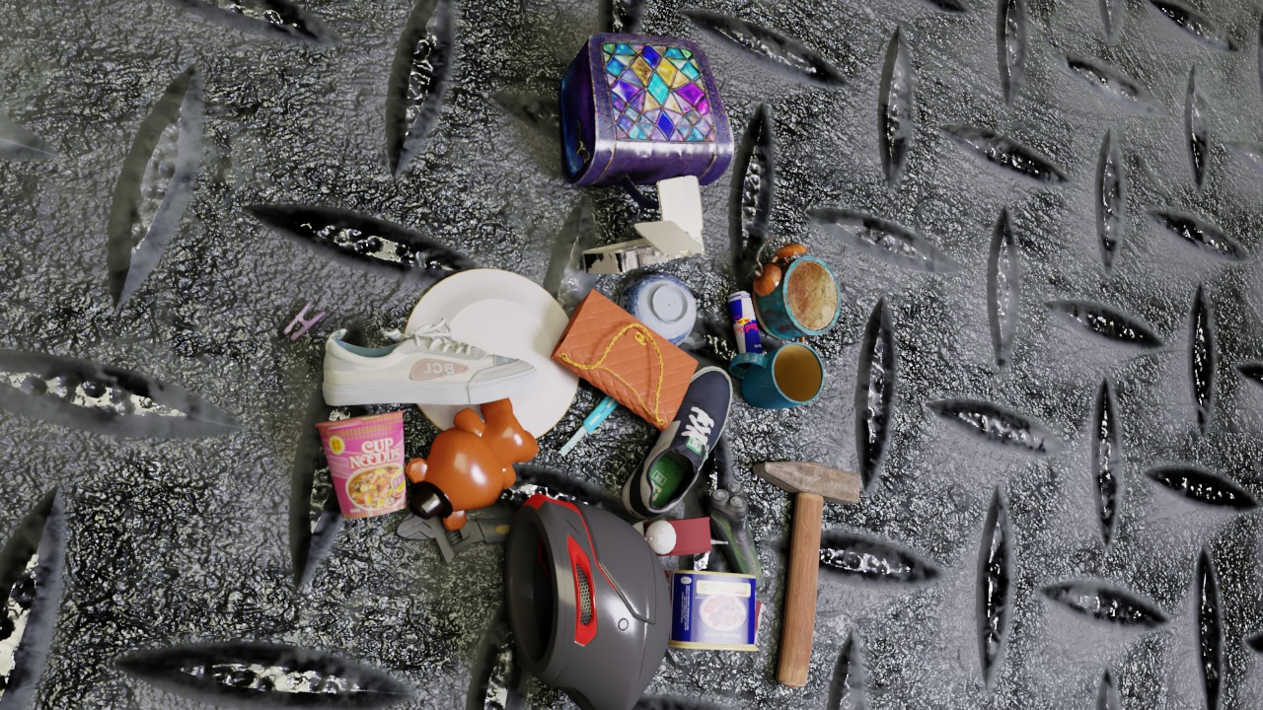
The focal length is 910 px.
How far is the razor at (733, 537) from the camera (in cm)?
119.1
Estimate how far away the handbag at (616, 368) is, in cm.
116.0
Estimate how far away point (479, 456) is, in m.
0.999
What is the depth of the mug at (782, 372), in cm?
123.5
